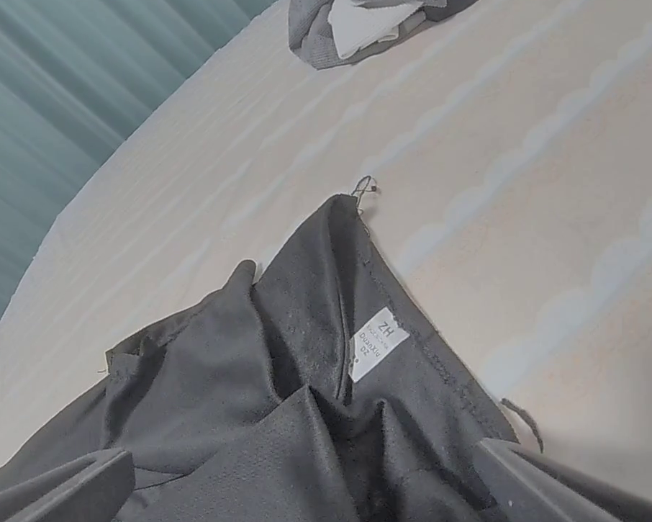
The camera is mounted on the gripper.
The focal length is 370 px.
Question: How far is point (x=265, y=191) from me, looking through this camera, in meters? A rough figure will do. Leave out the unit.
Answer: 0.30

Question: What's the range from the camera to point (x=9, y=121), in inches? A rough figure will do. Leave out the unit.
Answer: 50

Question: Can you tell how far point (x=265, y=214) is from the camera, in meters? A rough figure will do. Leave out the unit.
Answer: 0.28

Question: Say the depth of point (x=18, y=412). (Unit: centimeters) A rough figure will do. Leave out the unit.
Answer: 40

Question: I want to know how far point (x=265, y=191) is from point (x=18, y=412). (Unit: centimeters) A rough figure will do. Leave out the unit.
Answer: 48

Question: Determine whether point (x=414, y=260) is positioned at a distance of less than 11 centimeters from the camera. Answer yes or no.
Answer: No.

